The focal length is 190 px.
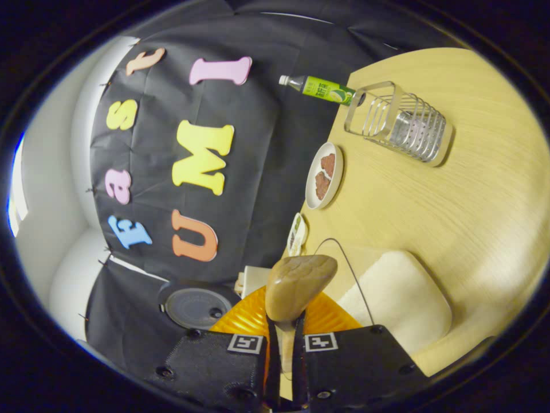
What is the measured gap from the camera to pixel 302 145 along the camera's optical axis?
73.8cm

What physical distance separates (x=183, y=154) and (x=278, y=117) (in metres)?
0.47

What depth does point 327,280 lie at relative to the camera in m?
0.08

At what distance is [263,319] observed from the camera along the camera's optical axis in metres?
0.08

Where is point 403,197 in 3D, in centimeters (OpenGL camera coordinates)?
(19.3, 1.8, -22.9)

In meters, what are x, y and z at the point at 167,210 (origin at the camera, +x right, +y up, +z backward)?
(-0.581, -0.019, -0.876)

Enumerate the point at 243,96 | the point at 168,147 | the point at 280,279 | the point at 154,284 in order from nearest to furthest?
the point at 280,279 < the point at 243,96 < the point at 168,147 < the point at 154,284

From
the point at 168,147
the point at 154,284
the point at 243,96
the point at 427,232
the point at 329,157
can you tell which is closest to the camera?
the point at 427,232

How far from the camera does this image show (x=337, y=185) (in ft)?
1.50

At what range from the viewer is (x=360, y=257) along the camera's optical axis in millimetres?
288

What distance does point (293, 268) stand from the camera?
0.283ft

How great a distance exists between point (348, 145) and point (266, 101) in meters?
0.42

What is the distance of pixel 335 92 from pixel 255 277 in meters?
0.75

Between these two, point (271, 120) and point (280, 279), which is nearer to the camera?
point (280, 279)

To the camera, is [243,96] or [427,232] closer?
[427,232]

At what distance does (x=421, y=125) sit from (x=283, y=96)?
65.3 centimetres

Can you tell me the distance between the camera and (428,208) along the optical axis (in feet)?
0.57

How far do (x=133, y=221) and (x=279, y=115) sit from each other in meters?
1.06

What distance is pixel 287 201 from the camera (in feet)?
2.74

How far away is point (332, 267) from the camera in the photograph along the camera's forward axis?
0.282 ft

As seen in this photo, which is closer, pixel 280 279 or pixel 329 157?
pixel 280 279

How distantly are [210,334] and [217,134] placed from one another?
0.82 meters

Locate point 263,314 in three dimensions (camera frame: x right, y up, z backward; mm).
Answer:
(-7, -70, -89)
